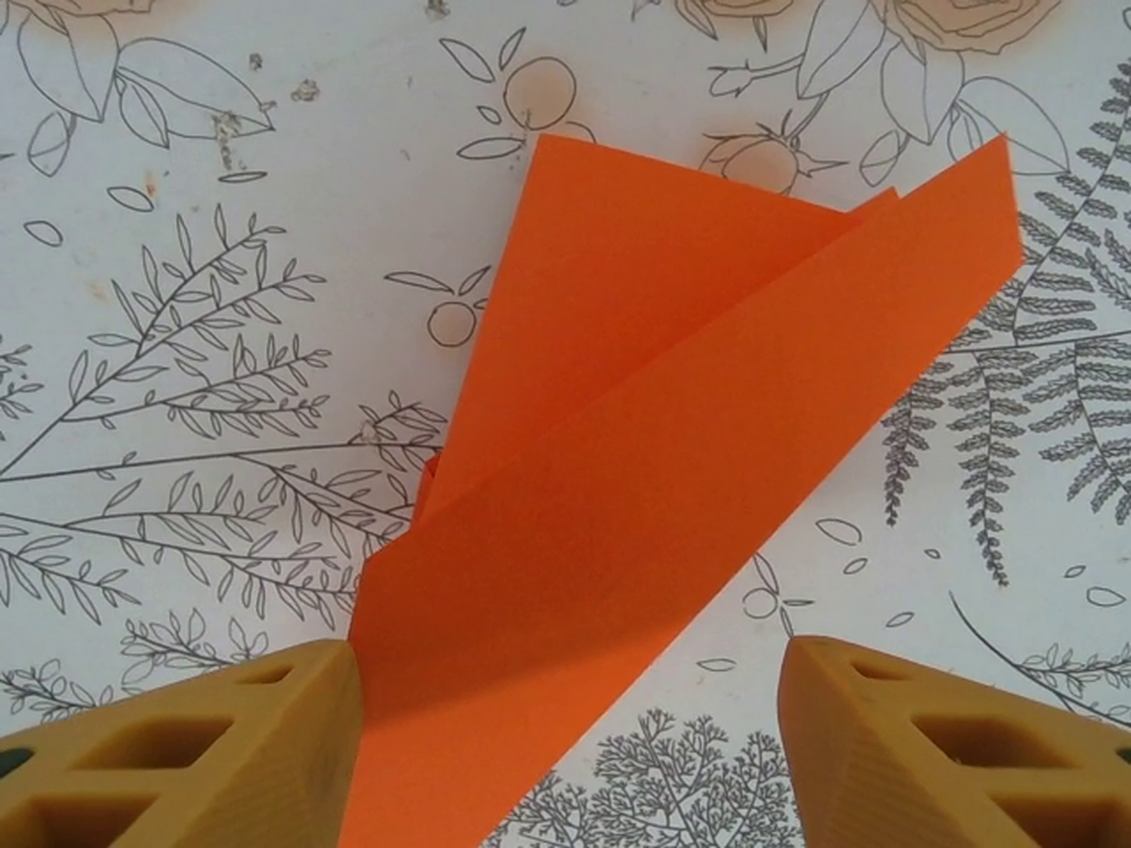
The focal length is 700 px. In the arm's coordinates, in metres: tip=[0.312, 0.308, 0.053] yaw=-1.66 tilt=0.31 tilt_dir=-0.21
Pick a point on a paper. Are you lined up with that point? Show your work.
Paper: at (508, 619)
Spot straight below the gripper: (568, 640)
Gap right in the picture ≈ -0.009 m
Gap up in the picture ≈ 0.004 m
Picture right, in the arm's axes = (cos(yaw), sin(yaw)) = (cos(-1.66), sin(-1.66)) = (-0.089, -0.996)
Picture up, in the arm's axes = (-sin(yaw), cos(yaw)) = (0.996, -0.089)
Move = gap right × picture right + gap up × picture up = -0.009 × (-0.089, -0.996) + 0.004 × (0.996, -0.089) = (0.005, 0.009) m
New position = tip + move = (0.312, 0.308) + (0.005, 0.009) = (0.317, 0.317) m
Length of the move = √(0.005² + 0.009²) = 0.010 m
Lined up (within 0.02 m)? 0.010 < 0.02, so yes
